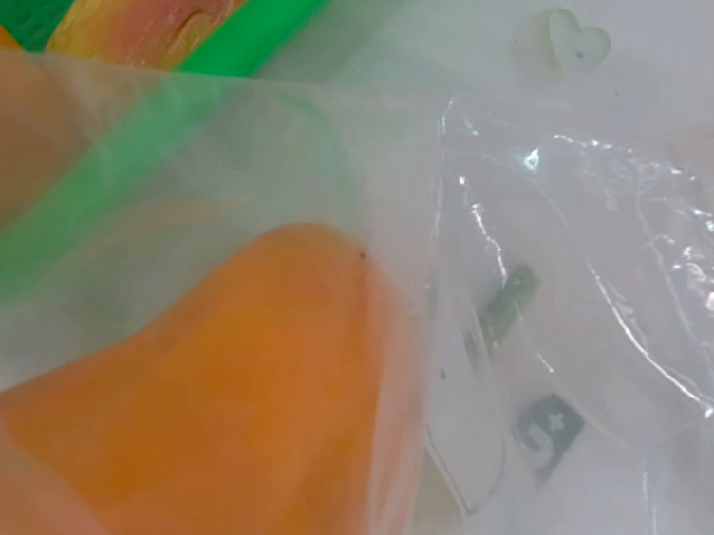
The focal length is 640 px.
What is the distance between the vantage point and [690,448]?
0.287 meters

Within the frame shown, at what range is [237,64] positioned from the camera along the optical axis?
0.190 meters

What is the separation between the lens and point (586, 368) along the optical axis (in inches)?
11.28

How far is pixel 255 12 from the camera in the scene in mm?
193

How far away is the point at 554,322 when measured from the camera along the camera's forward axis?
0.289 metres

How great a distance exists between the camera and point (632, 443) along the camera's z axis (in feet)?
0.926

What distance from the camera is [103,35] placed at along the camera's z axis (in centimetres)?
23.2

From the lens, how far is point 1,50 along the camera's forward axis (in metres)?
0.213
